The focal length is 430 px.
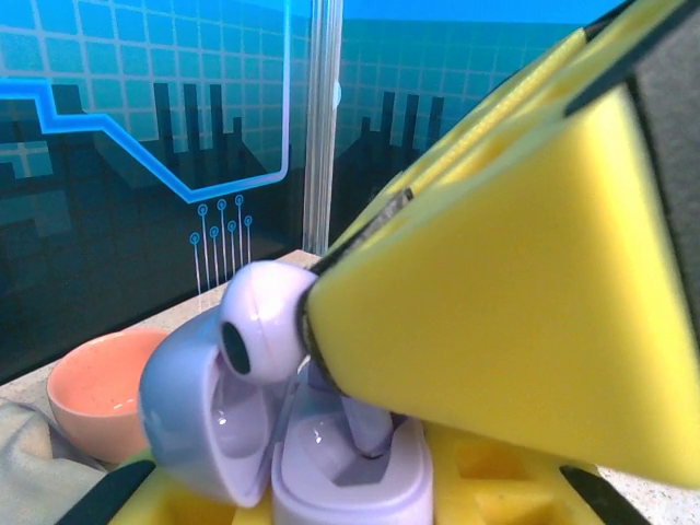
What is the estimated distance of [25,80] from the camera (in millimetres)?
395

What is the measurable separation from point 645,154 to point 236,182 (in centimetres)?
67.2

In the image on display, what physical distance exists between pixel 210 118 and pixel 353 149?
0.273 m

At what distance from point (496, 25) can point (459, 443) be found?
673mm

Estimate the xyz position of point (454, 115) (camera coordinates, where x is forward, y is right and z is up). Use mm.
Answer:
(665, 164, 230)

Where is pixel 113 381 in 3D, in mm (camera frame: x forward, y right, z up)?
(397, -223, -112)

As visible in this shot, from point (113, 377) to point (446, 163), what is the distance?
42.8cm

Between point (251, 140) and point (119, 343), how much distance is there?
14.95 inches

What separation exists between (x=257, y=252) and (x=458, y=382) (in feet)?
2.381

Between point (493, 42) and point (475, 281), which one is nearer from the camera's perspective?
point (475, 281)

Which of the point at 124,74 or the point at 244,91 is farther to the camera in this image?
the point at 244,91

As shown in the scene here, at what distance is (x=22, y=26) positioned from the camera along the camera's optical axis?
1.259 ft

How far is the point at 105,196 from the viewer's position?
0.489 m

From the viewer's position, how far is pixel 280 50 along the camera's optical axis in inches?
26.15

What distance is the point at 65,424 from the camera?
32.4cm

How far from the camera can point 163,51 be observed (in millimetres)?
503

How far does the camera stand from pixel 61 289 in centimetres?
47.3

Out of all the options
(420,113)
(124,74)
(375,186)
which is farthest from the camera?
(375,186)

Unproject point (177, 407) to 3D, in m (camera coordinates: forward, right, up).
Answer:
(0.048, -0.019, -0.016)

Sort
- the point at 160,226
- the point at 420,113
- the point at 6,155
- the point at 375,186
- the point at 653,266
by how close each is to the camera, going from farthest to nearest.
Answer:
1. the point at 375,186
2. the point at 420,113
3. the point at 160,226
4. the point at 6,155
5. the point at 653,266

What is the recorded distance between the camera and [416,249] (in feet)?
0.132

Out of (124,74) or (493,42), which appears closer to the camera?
(124,74)

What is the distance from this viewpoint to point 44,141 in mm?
422
